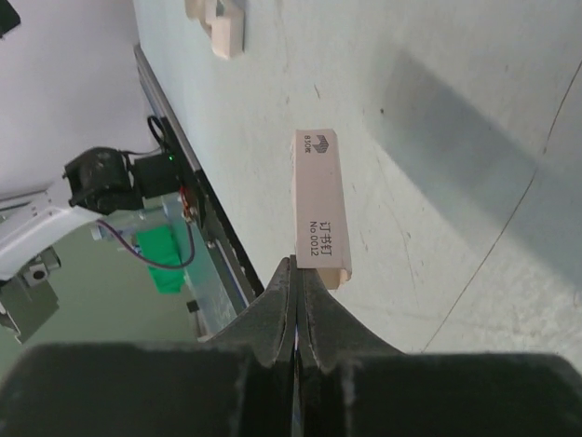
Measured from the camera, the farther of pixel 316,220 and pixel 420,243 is pixel 420,243.
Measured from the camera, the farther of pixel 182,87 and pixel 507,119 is pixel 182,87.
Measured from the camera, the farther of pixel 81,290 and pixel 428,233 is pixel 81,290.
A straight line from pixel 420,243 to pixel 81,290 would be 123 cm long.
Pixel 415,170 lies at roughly 16 cm from the camera.
